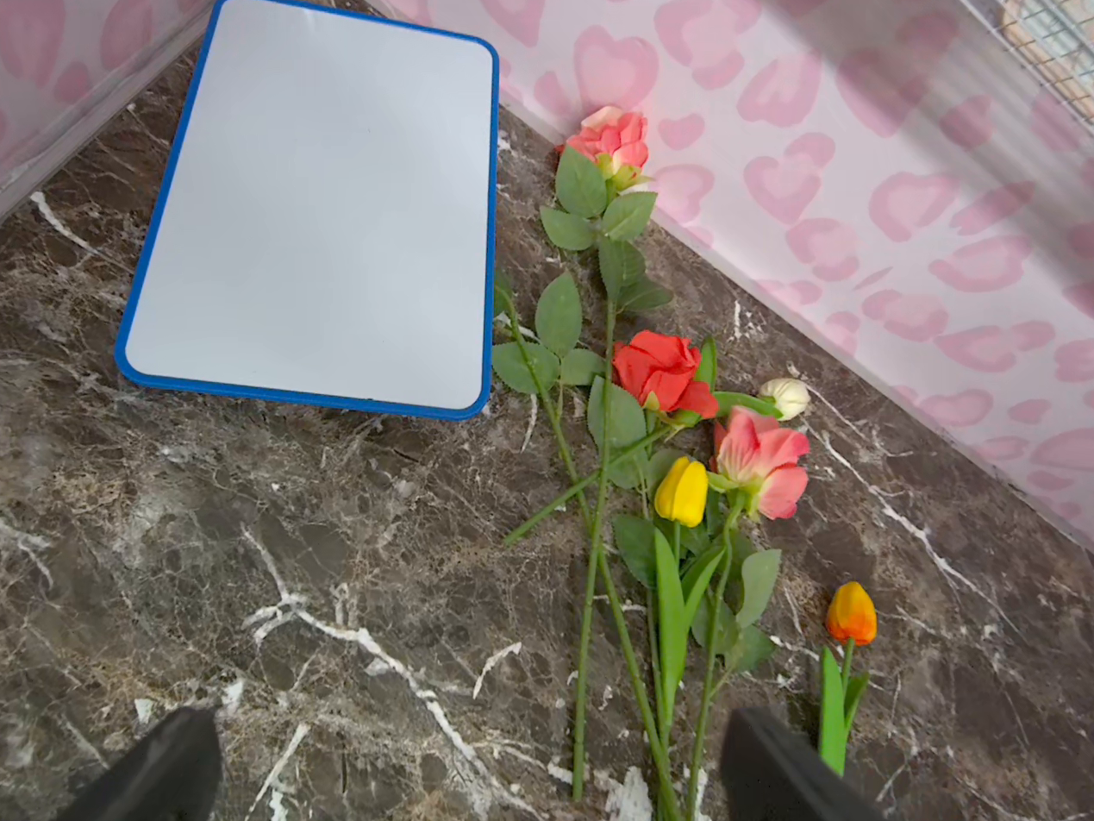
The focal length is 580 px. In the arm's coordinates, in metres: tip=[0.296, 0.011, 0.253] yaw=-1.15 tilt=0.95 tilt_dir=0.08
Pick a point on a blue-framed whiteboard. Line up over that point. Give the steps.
Blue-framed whiteboard: at (311, 291)
Spot straight below the gripper: (267, 698)
Offset right in the image ≈ -0.005 m, after correcting for the viewing angle (in raw pixels, the point is right of the landing spot)
Offset up in the image ≈ 0.211 m
Image right, in the arm's axes = (cos(yaw), sin(yaw)) = (cos(-1.15), sin(-1.15)) = (0.408, -0.913)
Image up, in the arm's axes = (-sin(yaw), cos(yaw)) = (0.913, 0.408)
Move = offset right · image right + offset up · image up = -0.005 · (0.408, -0.913) + 0.211 · (0.913, 0.408) = (0.191, 0.091) m
Goal = tip + move = (0.296, 0.011) + (0.191, 0.091) = (0.487, 0.102) m
Length of the move = √(0.191² + 0.091²) = 0.212 m
Lined up before moving (within 0.02 m)? 0.212 ≥ 0.02, so no
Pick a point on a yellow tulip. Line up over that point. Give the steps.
Yellow tulip: at (679, 499)
Spot straight below the gripper: (267, 698)
Offset right in the image ≈ 0.256 m
Offset up in the image ≈ 0.116 m
Image right, in the arm's axes = (cos(yaw), sin(yaw)) = (cos(-1.15), sin(-1.15)) = (0.408, -0.913)
Image up, in the arm's axes = (-sin(yaw), cos(yaw)) = (0.913, 0.408)
Move = offset right · image right + offset up · image up = 0.256 · (0.408, -0.913) + 0.116 · (0.913, 0.408) = (0.210, -0.186) m
Goal = tip + move = (0.296, 0.011) + (0.210, -0.186) = (0.506, -0.175) m
Length of the move = √(0.210² + (-0.186)²) = 0.281 m
Lined up before moving (within 0.02 m)? 0.281 ≥ 0.02, so no
